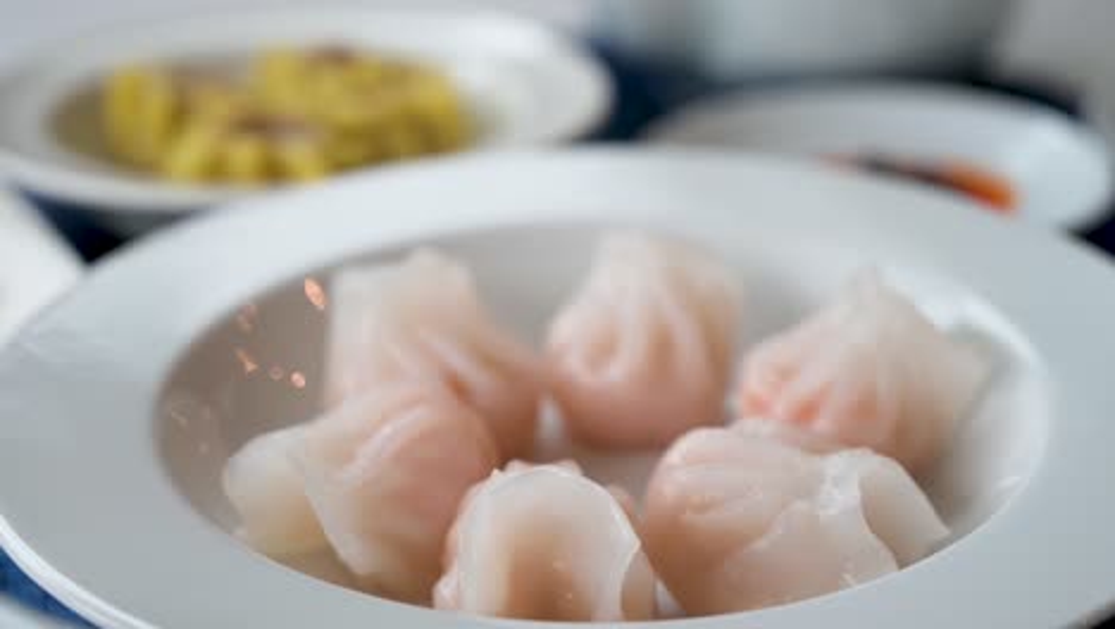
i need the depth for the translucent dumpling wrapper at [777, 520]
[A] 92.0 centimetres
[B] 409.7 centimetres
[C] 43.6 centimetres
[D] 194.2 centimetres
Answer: [C]
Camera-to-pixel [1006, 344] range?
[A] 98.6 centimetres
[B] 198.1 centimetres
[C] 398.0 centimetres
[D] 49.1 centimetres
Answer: [D]
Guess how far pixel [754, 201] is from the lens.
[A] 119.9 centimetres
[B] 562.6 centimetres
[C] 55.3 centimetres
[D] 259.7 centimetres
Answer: [C]
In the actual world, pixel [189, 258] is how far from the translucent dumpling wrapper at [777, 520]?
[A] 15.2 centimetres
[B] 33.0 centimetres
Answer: [A]
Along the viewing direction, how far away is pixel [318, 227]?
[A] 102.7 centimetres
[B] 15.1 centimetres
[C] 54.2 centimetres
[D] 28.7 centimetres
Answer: [C]
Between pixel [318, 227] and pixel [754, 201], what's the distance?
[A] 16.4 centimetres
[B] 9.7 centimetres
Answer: [B]
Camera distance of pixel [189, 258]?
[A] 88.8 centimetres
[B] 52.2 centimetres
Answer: [B]
